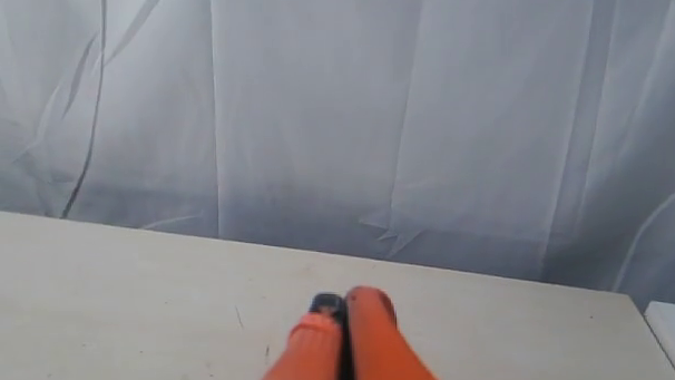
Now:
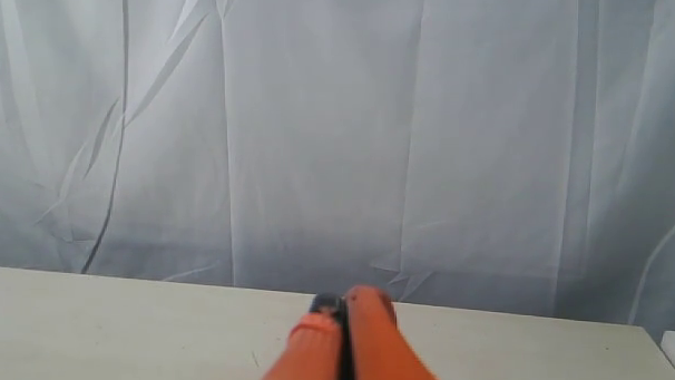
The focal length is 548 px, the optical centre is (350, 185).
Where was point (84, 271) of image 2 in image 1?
[64, 214]
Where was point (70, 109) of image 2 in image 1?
[45, 44]
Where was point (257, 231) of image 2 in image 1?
[245, 181]
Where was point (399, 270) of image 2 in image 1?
[388, 227]
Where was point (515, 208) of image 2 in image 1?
[511, 171]
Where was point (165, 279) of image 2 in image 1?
[149, 225]
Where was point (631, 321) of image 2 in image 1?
[616, 286]
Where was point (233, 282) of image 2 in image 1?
[218, 232]
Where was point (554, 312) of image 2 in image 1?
[541, 274]
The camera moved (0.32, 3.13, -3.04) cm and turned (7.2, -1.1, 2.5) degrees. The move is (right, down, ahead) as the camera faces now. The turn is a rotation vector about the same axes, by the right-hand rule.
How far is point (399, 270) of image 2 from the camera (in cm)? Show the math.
In image 1: (388, 227)
Lens distortion: small
With the camera's turn undone = (388, 227) rotated by (-7.2, 1.1, -2.5) degrees = (403, 295)
Parallax in y = 295 - 270 = 25 px
Pixels from centre = 295 - 185 = 110 px
Depth = (focal length × move down - pixels from centre × move ahead) / parallax = (548 × 3.13 - 110 × (-3.04)) / 25 = (1715.24 - (-334.4)) / 25 = 2049.64 / 25 = 82.0 cm
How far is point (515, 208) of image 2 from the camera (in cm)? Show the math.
In image 1: (511, 171)
Lens distortion: small
With the camera's turn undone = (511, 171) rotated by (-7.2, 1.1, -2.5) degrees = (524, 233)
Parallax in y = 233 - 208 = 25 px
Pixels from centre = 233 - 185 = 48 px
Depth = (focal length × move down - pixels from centre × move ahead) / parallax = (548 × 3.13 - 48 × (-3.04)) / 25 = (1715.24 - (-145.92)) / 25 = 1861.16 / 25 = 74.4 cm
